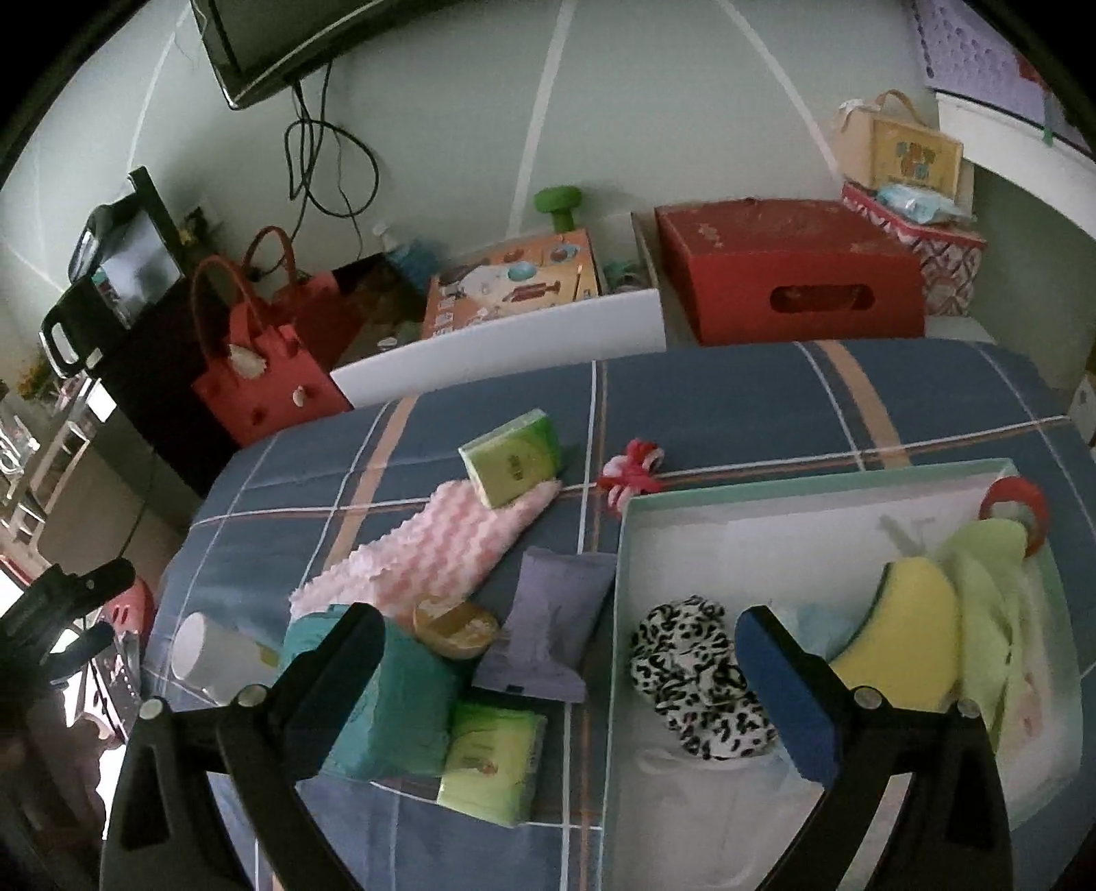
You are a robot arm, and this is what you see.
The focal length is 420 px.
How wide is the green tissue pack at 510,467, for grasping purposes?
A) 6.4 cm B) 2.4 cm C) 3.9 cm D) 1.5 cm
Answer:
A
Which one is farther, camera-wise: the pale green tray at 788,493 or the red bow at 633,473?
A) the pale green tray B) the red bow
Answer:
B
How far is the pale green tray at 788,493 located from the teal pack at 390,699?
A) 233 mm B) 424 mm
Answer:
A
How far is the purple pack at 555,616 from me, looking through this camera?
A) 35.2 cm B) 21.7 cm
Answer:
B
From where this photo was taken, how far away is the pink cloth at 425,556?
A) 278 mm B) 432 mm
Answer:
A
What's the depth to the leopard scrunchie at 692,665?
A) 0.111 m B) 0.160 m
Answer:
B
